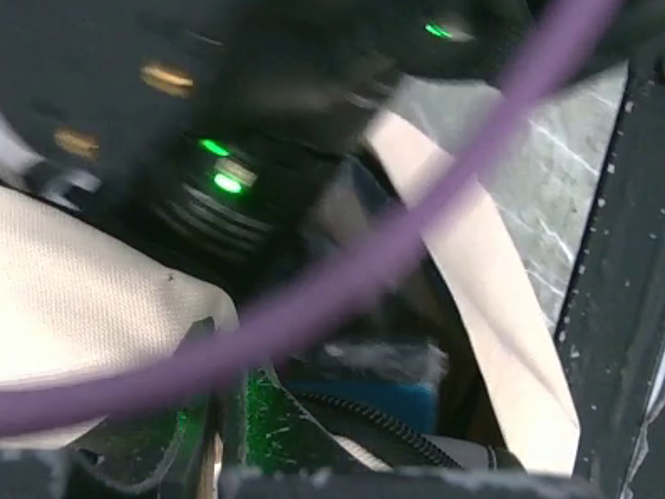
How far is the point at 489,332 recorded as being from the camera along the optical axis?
231 mm

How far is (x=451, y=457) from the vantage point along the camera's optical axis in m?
0.163

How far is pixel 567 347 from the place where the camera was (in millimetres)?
405

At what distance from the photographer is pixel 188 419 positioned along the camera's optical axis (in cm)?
8.8

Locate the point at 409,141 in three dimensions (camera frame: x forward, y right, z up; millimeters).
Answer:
(219, 25, 35)

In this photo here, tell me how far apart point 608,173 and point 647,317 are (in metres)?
0.089

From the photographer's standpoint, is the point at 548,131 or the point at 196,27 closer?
the point at 196,27

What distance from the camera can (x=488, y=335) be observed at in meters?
0.231

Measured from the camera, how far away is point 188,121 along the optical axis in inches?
3.98

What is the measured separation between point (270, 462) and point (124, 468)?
0.055 ft

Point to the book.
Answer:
[386,402]

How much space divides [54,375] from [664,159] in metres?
0.381

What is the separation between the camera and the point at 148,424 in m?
0.086

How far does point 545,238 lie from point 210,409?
13.53 inches

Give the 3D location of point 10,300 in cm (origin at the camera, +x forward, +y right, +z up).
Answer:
(13.8, -7.1, -1.1)

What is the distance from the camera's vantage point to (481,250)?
9.35 inches

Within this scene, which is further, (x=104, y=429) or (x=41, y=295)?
(x=41, y=295)

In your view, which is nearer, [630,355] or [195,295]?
[195,295]
